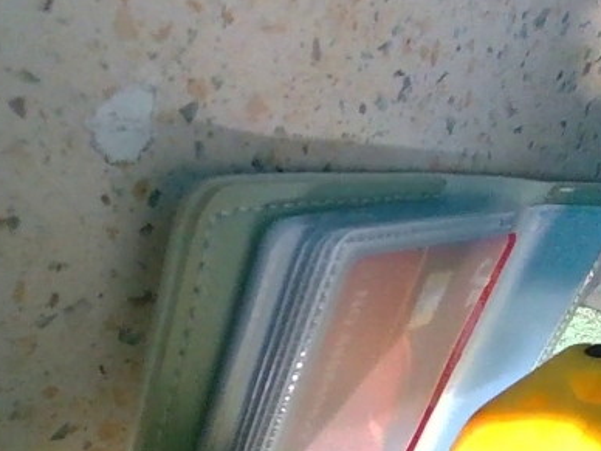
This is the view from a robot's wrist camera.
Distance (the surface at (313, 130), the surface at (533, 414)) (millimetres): 77
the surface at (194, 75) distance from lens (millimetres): 66
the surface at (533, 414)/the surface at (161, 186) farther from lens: surface at (533, 414)
